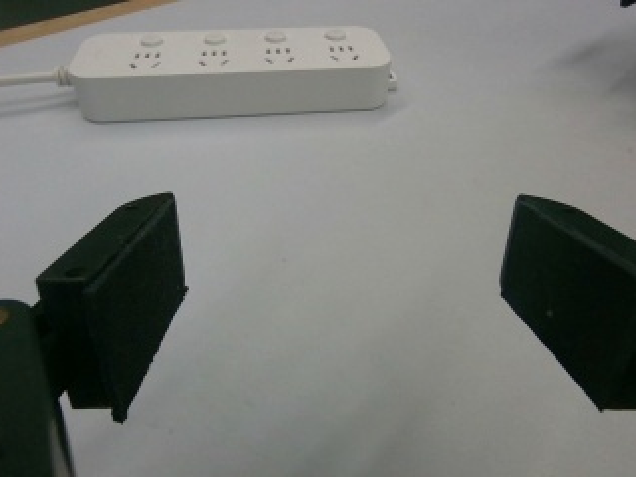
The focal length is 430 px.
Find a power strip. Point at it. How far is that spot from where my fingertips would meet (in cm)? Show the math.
Where the fingertips would meet: at (350, 246), depth ≈ 11.2 cm
Power strip: at (169, 74), depth ≈ 25.9 cm
Forward = object depth − fingertip depth = 25.9 − 11.2 = 14.7 cm
Right of the fingertips ≈ -9.5 cm
Down from the fingertips ≈ -10.1 cm
Distance = √(forward² + right² + down²) = √(14.7² + (-9.5)² + (-10.1)²) = 20.2 cm
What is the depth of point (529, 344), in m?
0.170
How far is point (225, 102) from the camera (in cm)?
27.5
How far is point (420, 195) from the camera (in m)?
0.234
